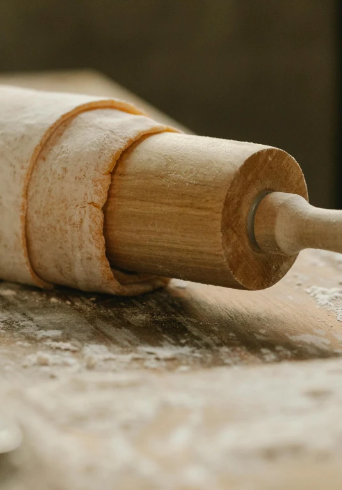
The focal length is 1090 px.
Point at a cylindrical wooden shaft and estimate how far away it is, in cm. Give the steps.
Location: (196, 209)
Opposite edges: (106, 211), (305, 196)
Apparent size = sqrt((305 - 106)^2 + (211 - 196)^2) = 200 px
Real size ≈ 9.7 cm
Depth = focal length * real size / apparent size = 1090 * 9.7 / 200 = 52.9 cm
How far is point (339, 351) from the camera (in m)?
0.509
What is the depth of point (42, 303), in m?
0.579
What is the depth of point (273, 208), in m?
0.519
